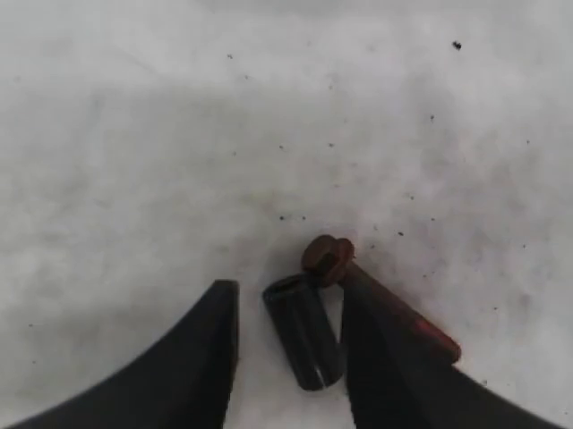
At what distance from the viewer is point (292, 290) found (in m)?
0.138

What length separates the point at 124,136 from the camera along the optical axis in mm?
139

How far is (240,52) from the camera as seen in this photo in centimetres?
15.3

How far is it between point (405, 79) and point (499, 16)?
5.8cm

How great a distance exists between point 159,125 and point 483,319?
0.480 feet

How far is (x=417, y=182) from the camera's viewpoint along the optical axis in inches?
6.85

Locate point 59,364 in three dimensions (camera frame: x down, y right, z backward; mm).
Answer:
(49, -66, -129)

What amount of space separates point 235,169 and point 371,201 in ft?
0.174

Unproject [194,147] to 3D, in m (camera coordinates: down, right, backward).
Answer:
(-0.016, -0.031, -0.146)

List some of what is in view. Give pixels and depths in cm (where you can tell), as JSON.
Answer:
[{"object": "black sleeve", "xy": [304, 332], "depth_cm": 13.7}, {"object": "rusty bolt", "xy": [380, 299]}]

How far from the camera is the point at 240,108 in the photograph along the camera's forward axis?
152 mm

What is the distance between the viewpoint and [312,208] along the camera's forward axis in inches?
6.24

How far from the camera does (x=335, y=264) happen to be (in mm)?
144

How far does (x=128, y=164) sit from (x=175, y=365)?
80 mm

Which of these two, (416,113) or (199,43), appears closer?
(199,43)

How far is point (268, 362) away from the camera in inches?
5.90

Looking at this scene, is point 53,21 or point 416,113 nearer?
point 53,21
